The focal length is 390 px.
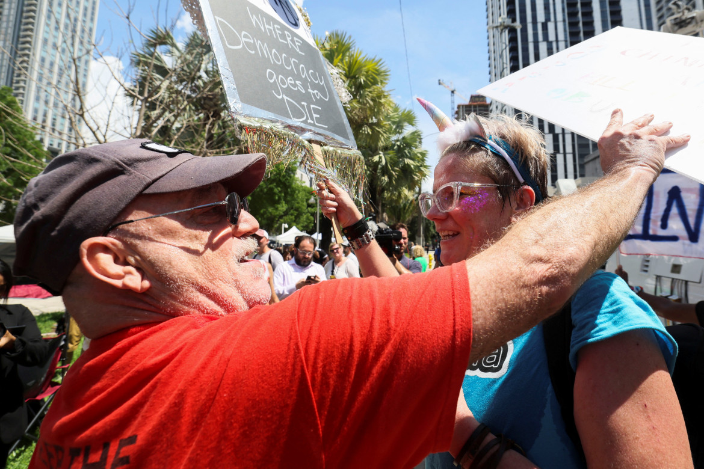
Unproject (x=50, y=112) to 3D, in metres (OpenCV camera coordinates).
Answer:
(-4.01, -1.63, 5.18)

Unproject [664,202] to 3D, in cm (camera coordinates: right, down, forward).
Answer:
(183, -18, 228)

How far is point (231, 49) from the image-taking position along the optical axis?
69.9 inches

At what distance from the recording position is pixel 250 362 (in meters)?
0.80

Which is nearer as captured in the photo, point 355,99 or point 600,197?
point 600,197

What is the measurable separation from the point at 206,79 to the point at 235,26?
7192 mm

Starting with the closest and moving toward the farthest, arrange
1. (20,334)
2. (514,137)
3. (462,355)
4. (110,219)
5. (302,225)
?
(462,355) < (110,219) < (514,137) < (20,334) < (302,225)

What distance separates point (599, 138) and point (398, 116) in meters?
16.0

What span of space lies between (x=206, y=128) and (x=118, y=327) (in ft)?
17.5

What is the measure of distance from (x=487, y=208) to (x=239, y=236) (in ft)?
3.07

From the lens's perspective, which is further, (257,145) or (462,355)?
(257,145)

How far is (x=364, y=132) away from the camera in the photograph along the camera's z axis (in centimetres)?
1255

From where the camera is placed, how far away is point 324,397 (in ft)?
2.55

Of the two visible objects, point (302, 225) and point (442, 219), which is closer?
point (442, 219)

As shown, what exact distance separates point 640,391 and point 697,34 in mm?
5075

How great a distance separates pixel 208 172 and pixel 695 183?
262 cm

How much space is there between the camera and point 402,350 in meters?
0.75

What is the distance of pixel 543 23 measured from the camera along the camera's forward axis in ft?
256

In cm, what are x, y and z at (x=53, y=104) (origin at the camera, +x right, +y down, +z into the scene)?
(-396, -172, 518)

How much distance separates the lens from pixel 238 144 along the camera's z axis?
827 cm

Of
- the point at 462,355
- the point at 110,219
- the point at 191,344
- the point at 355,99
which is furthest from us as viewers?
the point at 355,99

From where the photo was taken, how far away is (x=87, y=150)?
1.10m

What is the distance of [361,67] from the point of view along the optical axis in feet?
37.0
